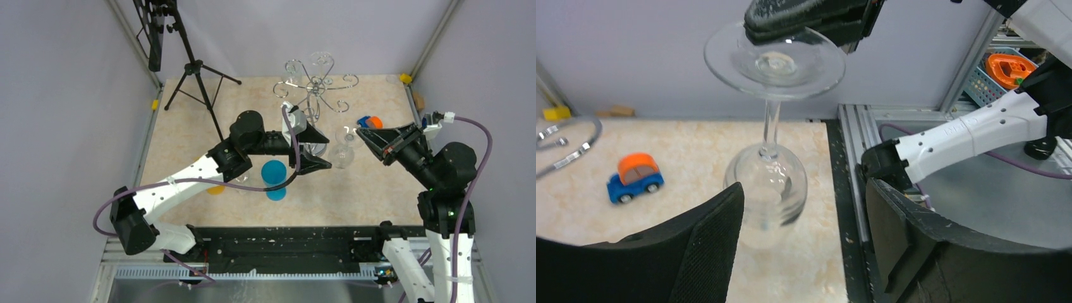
The bowl near x=766, y=189 is on the left or the right of the end effector?
Options: left | right
left
What is the remaining forward travel for the fingers to reach the bowl near x=766, y=189 in inches?
0.7 inches
